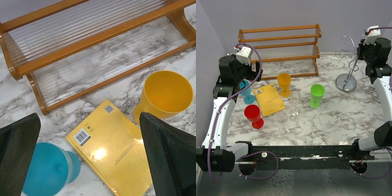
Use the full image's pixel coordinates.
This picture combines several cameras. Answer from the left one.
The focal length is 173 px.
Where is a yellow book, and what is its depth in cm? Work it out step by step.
Pixel: (115, 150)
Edges: (87, 116), (149, 187)
Size in the image = sqrt((149 - 87)**2 + (187 - 116)**2) = 94 px
Physical size ~ 21.6 cm
Distance from the camera = focal length * physical size / size in the image = 173 * 21.6 / 94 = 39.8 cm
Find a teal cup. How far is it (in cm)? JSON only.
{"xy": [46, 176], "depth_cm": 33.0}
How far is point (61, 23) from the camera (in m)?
0.503
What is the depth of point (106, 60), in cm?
51.9
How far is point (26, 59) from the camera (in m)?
0.366
